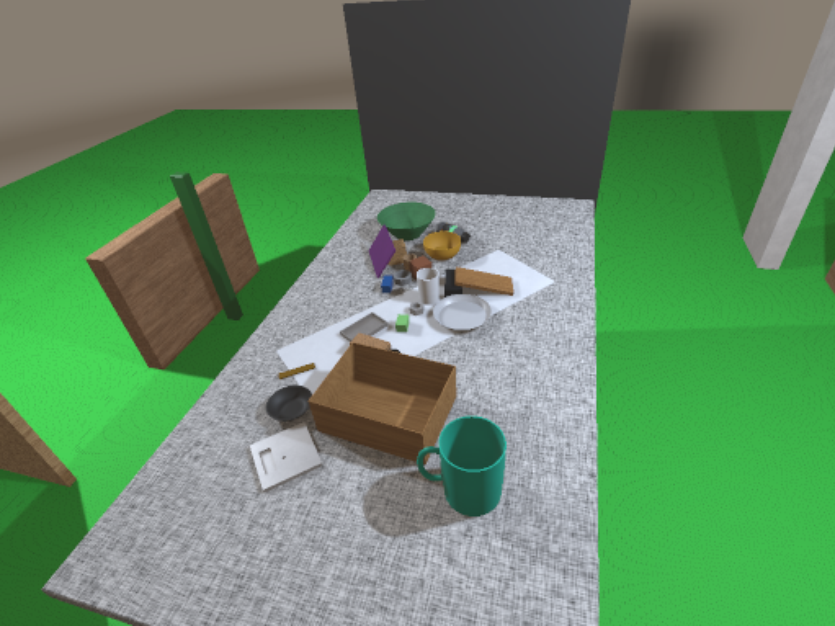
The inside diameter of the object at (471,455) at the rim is 9.4 cm.
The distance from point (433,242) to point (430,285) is 27.8 cm.
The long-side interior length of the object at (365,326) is 9.3 cm.
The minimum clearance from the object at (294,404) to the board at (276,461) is 1.1 cm.
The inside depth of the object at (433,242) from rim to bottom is 4.0 cm.
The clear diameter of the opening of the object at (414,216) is 17.3 cm.
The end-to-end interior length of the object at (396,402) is 21.7 cm.
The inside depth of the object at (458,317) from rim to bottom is 1.4 cm.
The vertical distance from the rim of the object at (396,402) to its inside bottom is 8.3 cm.
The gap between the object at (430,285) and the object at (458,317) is 1.7 cm.
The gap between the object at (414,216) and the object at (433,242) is 3.4 cm.
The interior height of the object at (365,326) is 0.8 cm.
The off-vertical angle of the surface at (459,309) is 89°.
